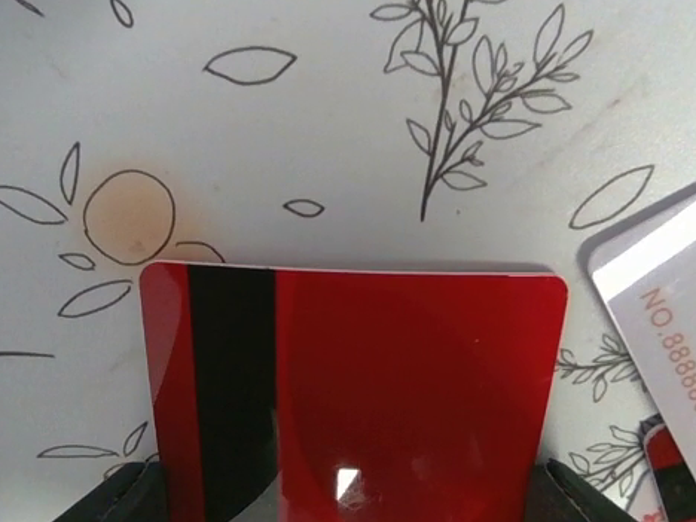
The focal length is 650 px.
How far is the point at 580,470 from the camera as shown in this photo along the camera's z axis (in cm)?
9.4

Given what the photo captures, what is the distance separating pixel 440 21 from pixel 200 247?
39 mm

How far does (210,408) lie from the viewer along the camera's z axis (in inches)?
3.47

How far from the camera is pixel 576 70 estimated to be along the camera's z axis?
72mm

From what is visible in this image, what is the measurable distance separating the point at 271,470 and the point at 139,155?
47 millimetres

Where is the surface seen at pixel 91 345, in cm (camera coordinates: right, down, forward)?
(-3.5, 1.1, 8.6)

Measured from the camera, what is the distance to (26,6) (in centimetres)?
7.0

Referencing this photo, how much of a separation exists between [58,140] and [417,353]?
5.1cm

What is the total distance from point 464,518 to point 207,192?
0.059 metres

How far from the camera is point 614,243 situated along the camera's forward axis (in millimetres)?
79

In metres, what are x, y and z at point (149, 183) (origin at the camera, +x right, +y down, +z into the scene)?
(-0.024, -0.009, 0.077)

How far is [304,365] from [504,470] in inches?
1.29

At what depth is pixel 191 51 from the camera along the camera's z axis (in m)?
0.071

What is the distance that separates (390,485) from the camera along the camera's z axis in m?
0.092

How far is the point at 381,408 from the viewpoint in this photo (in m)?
0.088

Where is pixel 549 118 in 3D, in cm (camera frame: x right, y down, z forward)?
(2.3, -1.6, 7.4)

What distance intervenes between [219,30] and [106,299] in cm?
3.7

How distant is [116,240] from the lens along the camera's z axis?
0.080m
